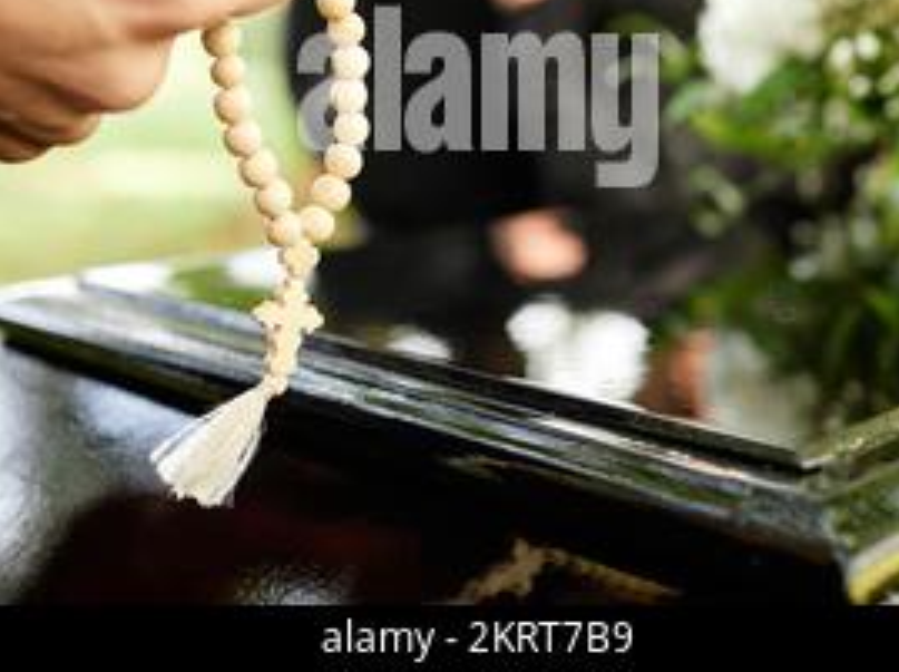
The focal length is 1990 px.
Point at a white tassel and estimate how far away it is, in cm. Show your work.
Position in the image: (215, 449)
Opposite edges: (175, 493), (269, 386)
Size in the image = √((269 - 175)² + (493 - 386)²) = 142 px
True size ≈ 3.5 cm
Distance from the camera = focal length · true size / size in the image = 1990 · 3.5 / 142 = 49.0 cm
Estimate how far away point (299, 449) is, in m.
0.543
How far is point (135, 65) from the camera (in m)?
0.458
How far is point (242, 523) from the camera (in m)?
0.506
